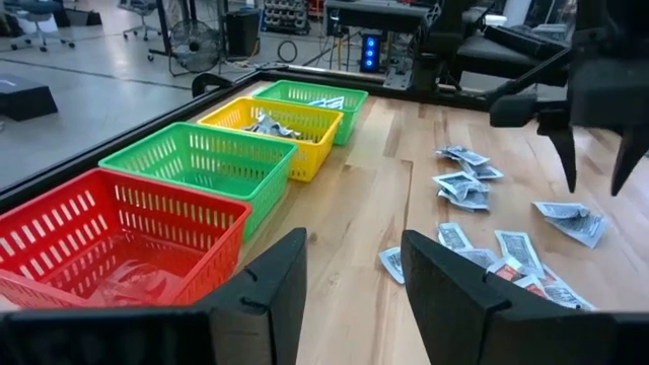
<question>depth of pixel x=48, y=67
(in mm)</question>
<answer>3776 mm</answer>
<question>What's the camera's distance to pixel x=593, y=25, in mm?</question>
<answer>274 mm</answer>
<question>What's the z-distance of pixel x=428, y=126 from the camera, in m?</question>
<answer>0.584 m</answer>
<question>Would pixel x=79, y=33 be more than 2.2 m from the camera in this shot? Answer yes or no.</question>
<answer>yes</answer>
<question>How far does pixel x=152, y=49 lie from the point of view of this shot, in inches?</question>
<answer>180.7 in</answer>
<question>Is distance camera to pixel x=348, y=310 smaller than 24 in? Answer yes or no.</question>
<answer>yes</answer>
